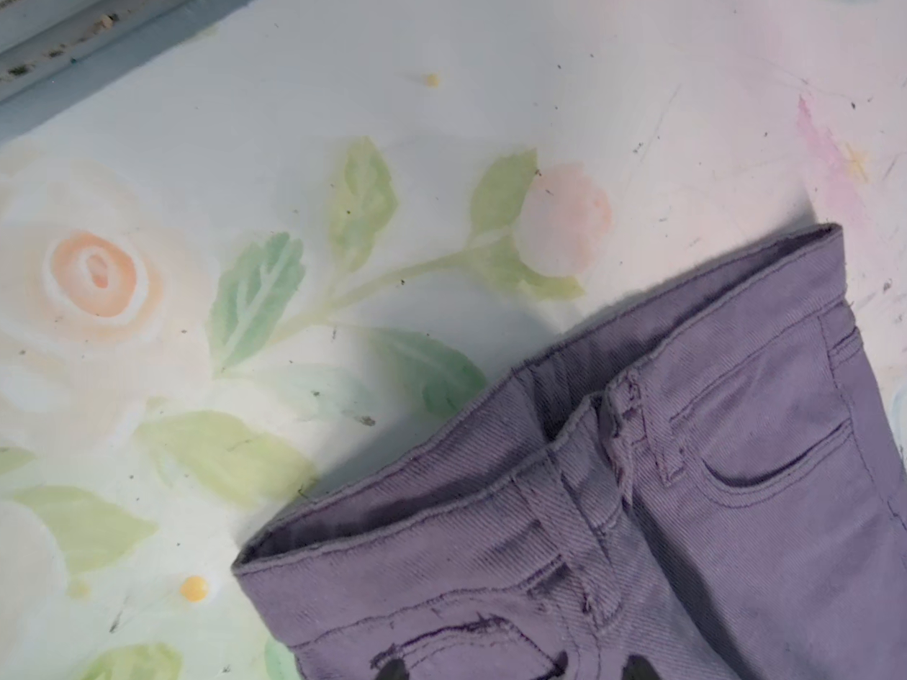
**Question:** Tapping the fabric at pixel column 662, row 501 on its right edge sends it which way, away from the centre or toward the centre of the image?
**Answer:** Toward the centre.

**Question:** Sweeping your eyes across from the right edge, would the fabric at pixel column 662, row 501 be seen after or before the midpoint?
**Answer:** Before.

